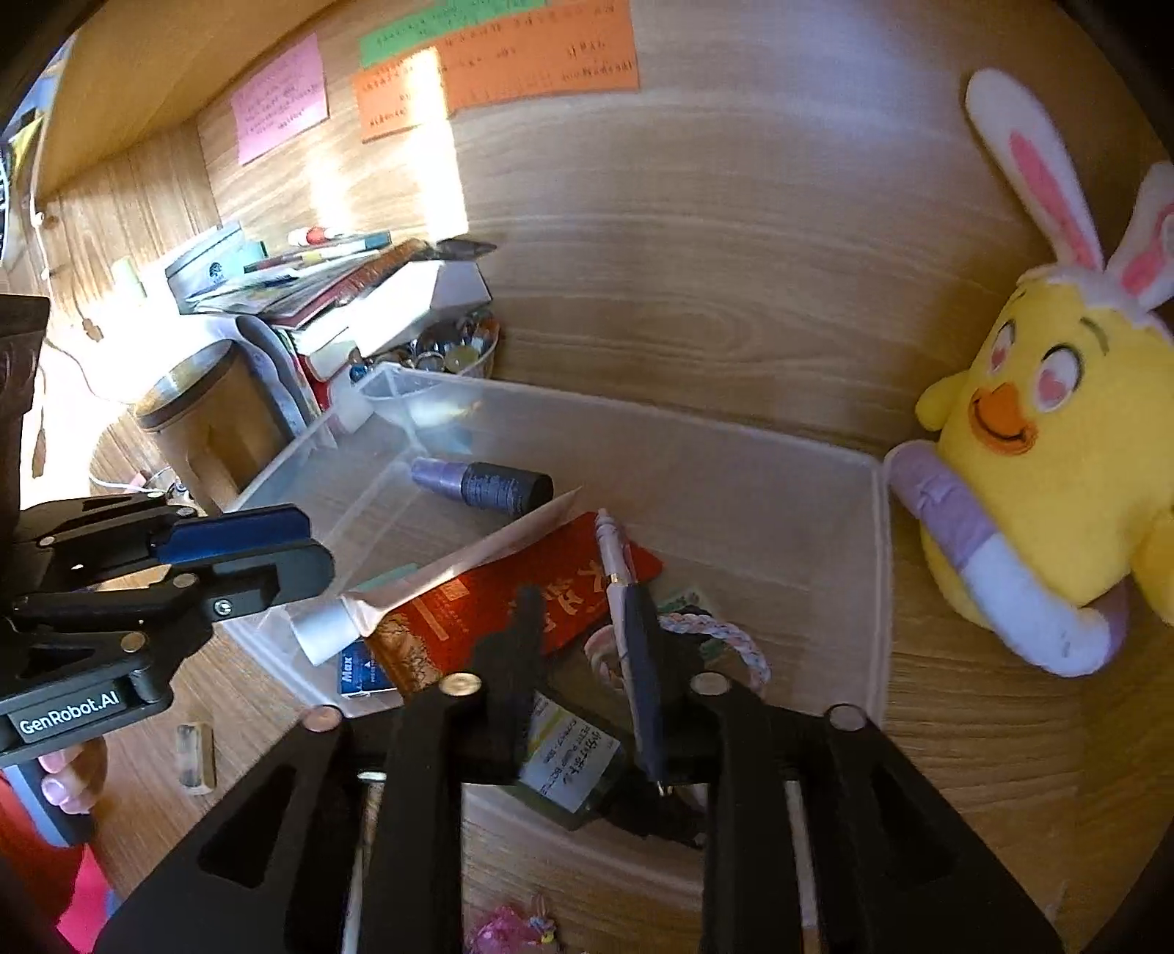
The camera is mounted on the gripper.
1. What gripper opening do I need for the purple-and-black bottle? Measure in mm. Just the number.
25
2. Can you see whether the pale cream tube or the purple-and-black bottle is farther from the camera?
purple-and-black bottle
